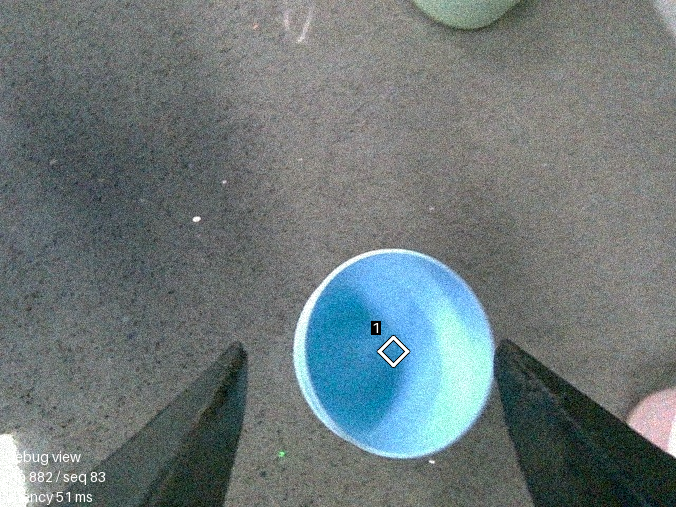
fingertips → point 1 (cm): 14.0
